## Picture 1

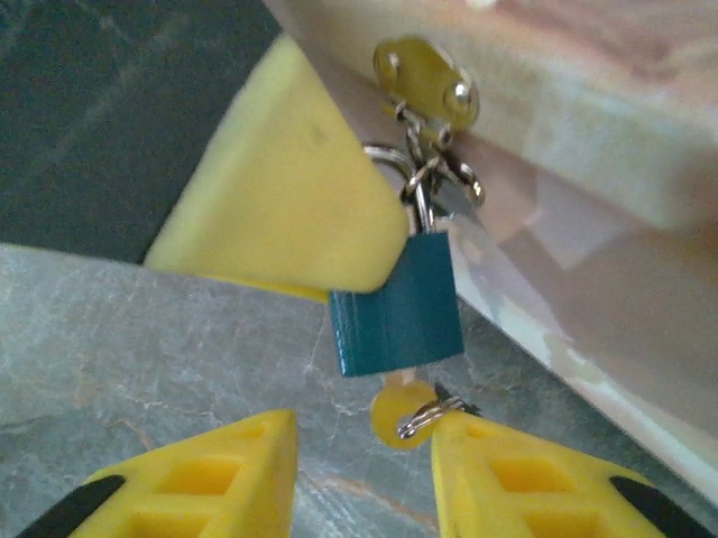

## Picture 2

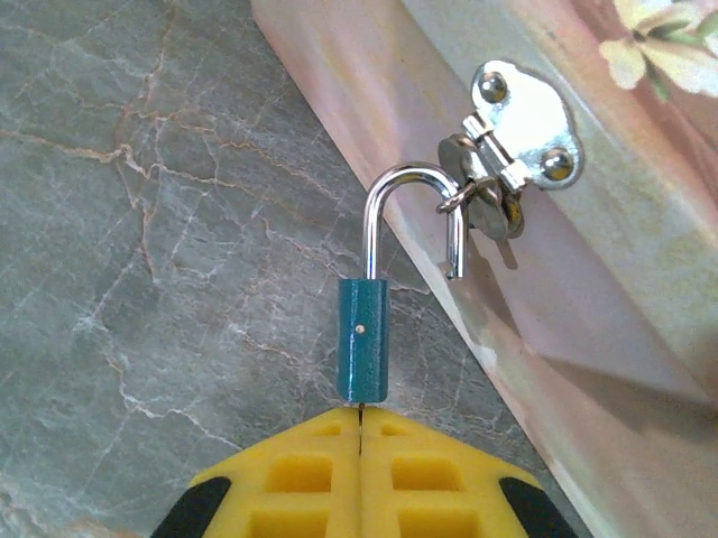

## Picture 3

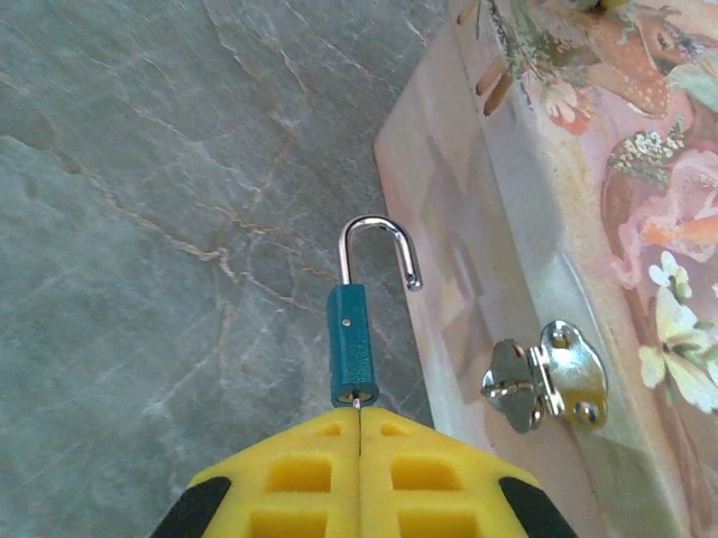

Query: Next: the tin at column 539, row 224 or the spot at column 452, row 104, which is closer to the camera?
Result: That's the tin at column 539, row 224.
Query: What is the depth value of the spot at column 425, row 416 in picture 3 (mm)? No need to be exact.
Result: About 159 millimeters from the camera.
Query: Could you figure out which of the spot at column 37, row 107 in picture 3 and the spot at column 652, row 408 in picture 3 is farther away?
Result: Probably the spot at column 37, row 107 in picture 3.
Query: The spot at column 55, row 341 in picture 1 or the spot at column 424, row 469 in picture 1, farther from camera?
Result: I think the spot at column 55, row 341 in picture 1.
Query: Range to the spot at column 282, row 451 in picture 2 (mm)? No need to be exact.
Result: Its depth is about 72 millimeters.
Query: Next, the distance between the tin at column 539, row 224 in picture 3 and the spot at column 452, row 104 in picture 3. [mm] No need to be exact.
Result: Around 54 millimeters, point to point.
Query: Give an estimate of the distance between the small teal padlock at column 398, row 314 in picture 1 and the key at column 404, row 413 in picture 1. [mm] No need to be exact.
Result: I get 24 millimeters.
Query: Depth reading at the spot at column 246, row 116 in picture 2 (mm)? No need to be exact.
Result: It's roughly 147 millimeters from the lens.
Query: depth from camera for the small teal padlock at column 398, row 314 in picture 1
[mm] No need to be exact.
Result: The depth is 82 millimeters.
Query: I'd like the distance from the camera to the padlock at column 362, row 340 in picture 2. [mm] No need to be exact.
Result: Somewhere near 88 millimeters.
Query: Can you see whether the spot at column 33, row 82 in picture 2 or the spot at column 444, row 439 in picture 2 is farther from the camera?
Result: The spot at column 33, row 82 in picture 2 sits farther back.
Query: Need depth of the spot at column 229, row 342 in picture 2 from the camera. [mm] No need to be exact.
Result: Roughly 123 millimeters.
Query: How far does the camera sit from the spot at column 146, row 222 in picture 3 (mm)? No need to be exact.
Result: Roughly 151 millimeters.
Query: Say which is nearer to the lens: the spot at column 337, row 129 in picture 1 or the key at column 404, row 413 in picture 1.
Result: That's the spot at column 337, row 129 in picture 1.
